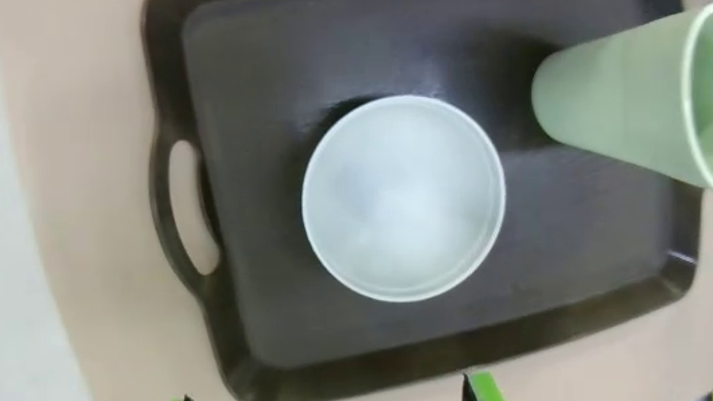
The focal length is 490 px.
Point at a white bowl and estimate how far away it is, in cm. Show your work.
Position in the image: (402, 198)
Edge pixels: (403, 96), (403, 302)
Size in pixels = 302 - 96 = 206 px
Real size ≈ 12.8 cm
Depth = focal length · real size / size in pixels = 490 · 12.8 / 206 = 30.4 cm
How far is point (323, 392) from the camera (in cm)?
34.3
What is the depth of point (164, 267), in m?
0.307
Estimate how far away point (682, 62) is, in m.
0.148
